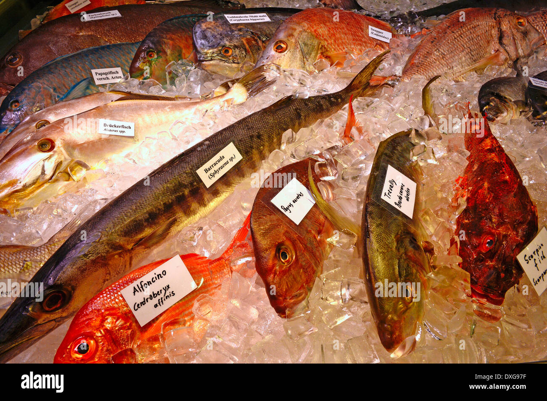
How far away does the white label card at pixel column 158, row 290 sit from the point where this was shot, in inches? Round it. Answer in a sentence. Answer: Seen from the camera, the white label card at pixel column 158, row 290 lies at a depth of 20 in.
